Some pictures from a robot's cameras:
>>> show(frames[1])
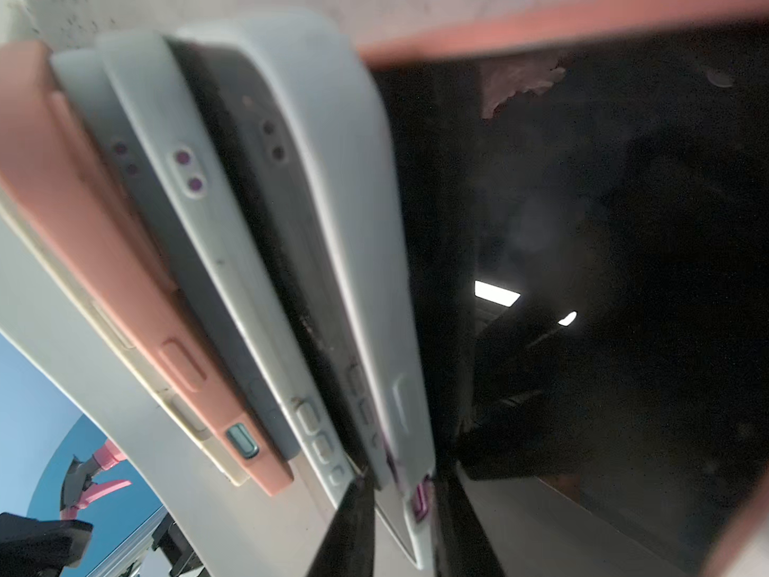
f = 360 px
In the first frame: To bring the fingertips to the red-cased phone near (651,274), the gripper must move 35 mm to the right, 69 mm up and 17 mm back.
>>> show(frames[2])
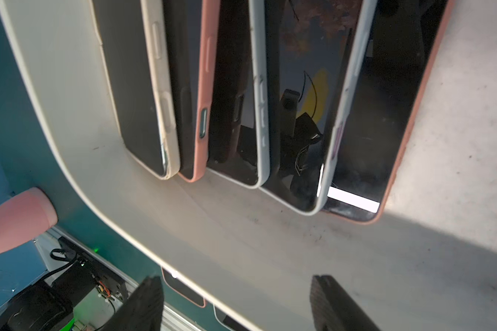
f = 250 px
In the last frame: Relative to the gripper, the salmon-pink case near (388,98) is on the right.
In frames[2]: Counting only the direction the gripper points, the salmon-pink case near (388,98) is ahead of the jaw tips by 63 mm.
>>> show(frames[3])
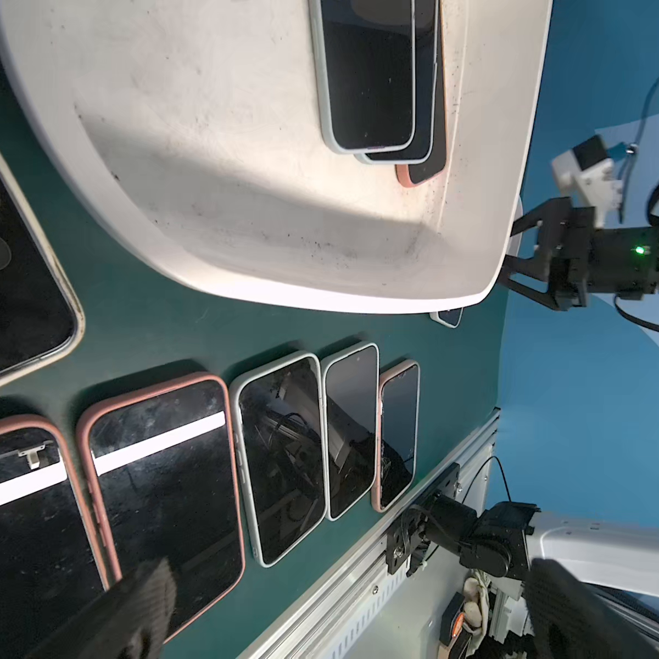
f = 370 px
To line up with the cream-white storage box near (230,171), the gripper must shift left.
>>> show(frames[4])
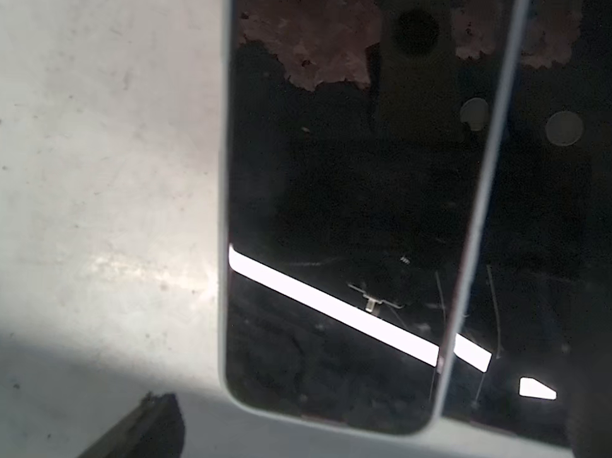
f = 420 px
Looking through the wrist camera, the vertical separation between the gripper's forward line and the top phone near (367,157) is 41 mm up.
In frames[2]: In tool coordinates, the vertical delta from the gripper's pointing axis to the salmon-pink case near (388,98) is 55 mm up.
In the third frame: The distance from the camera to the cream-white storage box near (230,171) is 197 mm.
